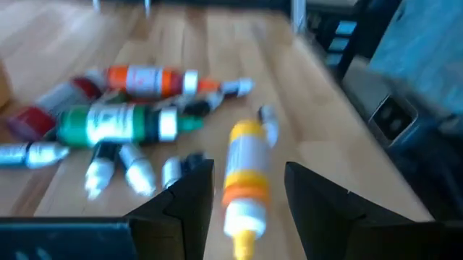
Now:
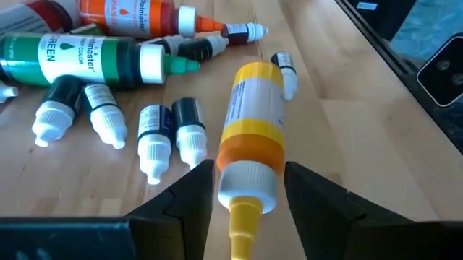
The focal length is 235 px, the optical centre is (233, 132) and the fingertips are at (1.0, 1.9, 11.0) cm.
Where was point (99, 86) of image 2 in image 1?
[131, 145]
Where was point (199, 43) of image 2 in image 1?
[201, 104]
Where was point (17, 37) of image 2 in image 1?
[72, 112]
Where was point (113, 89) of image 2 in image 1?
[140, 145]
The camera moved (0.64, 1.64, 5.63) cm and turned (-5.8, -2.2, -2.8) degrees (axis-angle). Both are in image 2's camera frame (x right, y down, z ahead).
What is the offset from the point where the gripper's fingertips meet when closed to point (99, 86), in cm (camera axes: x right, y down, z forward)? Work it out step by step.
Same point in image 1: (131, 145)
Lens distortion: small
Without the rotation = (131, 145) rotated by (5.8, 2.2, 2.8) degrees = (142, 116)
Shift in x = 142 - 99 = 43 px
Pixels from centre = 142 - 233 = -91 px
Depth = (focal length · move right - pixels from centre · move ahead) / shift = (235 · 0.64 - (-91) · 5.63) / 43 = (150.4 - (-512.33)) / 43 = 662.73 / 43 = 15.4 cm
Right of the camera = (x - centre x) · depth / focal length = (99 - 233) · 15.4 / 235 = -8.8 cm
Down from the camera = (y - centre y) · depth / focal length = (86 - 132) · 15.4 / 235 = -3.0 cm
Offset = (right, down, depth) - fingertips = (-8.8, -3.0, 15.4) - (1.0, 1.9, 11.0) = (-9.8, -4.9, 4.4) cm
Between the fingers? no
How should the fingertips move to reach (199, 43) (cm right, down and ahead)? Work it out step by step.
Same point in image 1: (201, 104)
Lens distortion: small
Without the rotation = (201, 104) rotated by (5.8, 2.2, 2.8) degrees = (212, 78)
Shift in y = 78 - 43 = 35 px
Pixels from centre = 78 - 132 = -54 px
Depth = (focal length · move down - pixels from centre · move ahead) / shift = (235 · 1.64 - (-54) · 5.63) / 35 = (385.4 - (-304.02)) / 35 = 689.42 / 35 = 19.7 cm
Right of the camera = (x - centre x) · depth / focal length = (199 - 233) · 19.7 / 235 = -2.9 cm
Down from the camera = (y - centre y) · depth / focal length = (43 - 132) · 19.7 / 235 = -7.5 cm
Offset = (right, down, depth) - fingertips = (-2.9, -7.5, 19.7) - (1.0, 1.9, 11.0) = (-3.9, -9.4, 8.7) cm
Between the fingers? no
